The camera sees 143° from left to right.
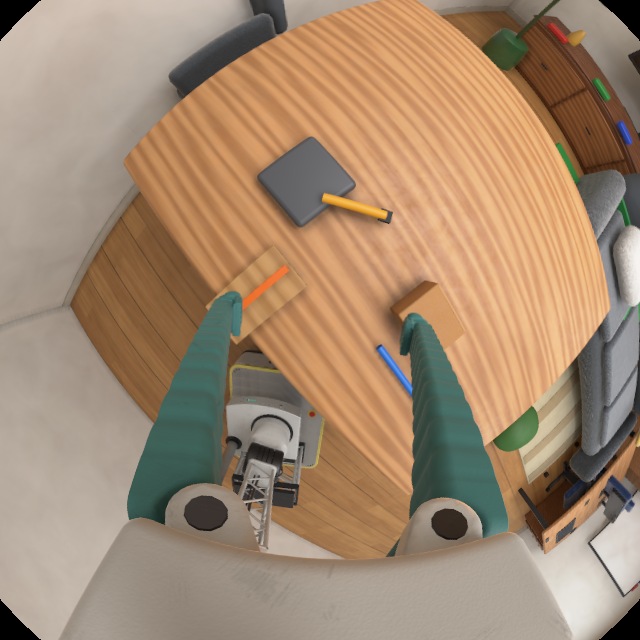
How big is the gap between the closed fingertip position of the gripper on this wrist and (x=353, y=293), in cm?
38.1

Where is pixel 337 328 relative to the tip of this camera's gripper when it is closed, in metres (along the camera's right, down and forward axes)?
(0.044, 0.022, 0.387)

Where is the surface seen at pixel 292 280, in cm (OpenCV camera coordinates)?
(-7.1, -10.1, 64.9)

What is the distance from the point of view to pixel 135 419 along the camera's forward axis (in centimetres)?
152.4

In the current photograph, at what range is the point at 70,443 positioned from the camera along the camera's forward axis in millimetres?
911

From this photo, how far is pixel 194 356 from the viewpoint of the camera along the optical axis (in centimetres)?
12.0

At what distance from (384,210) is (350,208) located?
0.084 metres

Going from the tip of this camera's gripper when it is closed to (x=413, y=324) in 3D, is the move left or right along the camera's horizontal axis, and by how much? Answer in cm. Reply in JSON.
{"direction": "right", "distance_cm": 9.6}

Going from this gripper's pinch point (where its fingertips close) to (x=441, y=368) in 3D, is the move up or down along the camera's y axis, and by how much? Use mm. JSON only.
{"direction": "down", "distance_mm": 30}

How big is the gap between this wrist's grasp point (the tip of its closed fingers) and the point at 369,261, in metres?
0.397

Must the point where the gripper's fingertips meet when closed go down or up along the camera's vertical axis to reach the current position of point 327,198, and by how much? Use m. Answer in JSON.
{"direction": "up", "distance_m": 0.290}

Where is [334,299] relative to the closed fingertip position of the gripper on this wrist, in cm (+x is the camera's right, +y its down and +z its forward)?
(3.5, -5.5, 36.9)

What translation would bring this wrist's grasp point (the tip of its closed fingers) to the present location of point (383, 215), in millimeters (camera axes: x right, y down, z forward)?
(150, -253, 267)

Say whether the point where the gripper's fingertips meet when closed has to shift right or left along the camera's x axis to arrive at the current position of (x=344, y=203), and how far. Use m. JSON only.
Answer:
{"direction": "right", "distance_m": 0.055}

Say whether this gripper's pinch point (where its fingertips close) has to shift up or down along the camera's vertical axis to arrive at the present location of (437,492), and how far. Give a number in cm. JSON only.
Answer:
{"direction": "down", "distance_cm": 4.9}

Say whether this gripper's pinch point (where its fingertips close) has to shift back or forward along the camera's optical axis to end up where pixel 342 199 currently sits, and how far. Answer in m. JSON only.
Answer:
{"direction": "forward", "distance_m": 0.261}

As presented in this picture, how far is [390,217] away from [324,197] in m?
0.168

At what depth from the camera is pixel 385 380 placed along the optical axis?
725 mm

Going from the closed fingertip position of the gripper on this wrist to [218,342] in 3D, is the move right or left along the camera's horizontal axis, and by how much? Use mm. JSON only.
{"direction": "left", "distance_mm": 65}

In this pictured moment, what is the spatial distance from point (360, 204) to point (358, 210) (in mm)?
16
